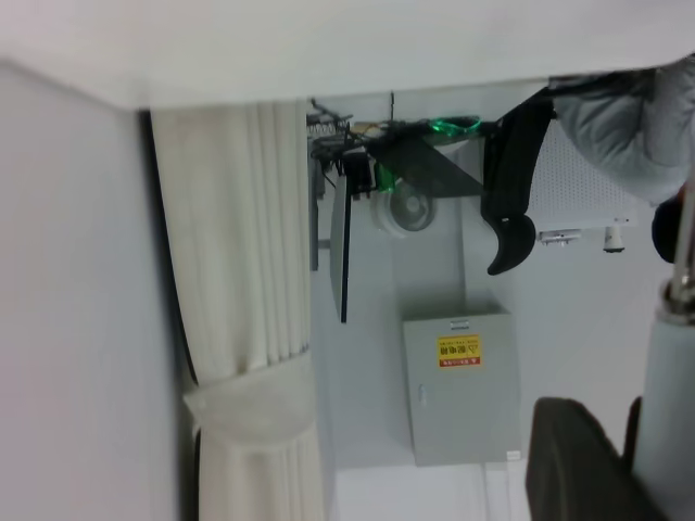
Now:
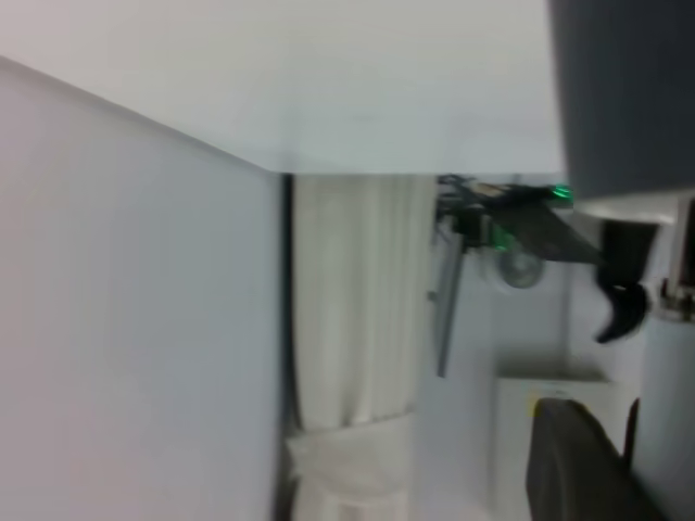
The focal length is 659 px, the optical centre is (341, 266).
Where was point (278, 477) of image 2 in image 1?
[178, 436]
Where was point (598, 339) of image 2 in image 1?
[490, 271]
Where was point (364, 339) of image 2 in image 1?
[249, 282]
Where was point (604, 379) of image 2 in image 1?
[502, 310]
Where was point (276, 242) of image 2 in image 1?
[140, 190]
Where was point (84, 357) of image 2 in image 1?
out of view
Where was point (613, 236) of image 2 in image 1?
[492, 167]
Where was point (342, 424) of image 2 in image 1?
[238, 372]
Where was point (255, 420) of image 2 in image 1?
[142, 379]
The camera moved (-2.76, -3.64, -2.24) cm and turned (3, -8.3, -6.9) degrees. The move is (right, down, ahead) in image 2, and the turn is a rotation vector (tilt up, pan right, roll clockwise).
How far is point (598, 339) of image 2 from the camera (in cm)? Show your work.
Match in image 1: (490, 271)
Lens distortion: small
With the camera's turn undone = (490, 271) rotated by (-3, 8.3, 6.9) degrees = (591, 331)
Parallax in y = 331 - 339 = -8 px, too small to triangulate
Depth ~ 322.9 cm
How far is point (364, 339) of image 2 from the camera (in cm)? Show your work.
Match in image 1: (249, 282)
Lens distortion: small
With the camera's turn undone = (249, 282) rotated by (-3, 8.3, 6.9) degrees = (341, 311)
Parallax in y = 311 - 339 = -28 px
Pixels from centre = 311 - 266 = 45 px
Depth = (focal length * move down - pixels from centre * move ahead) / parallax = (659 * (-3.64) - 45 * (-2.24)) / (-28) = (-2398.76 - (-100.8)) / (-28) = -2297.96 / (-28) = 82.1 cm
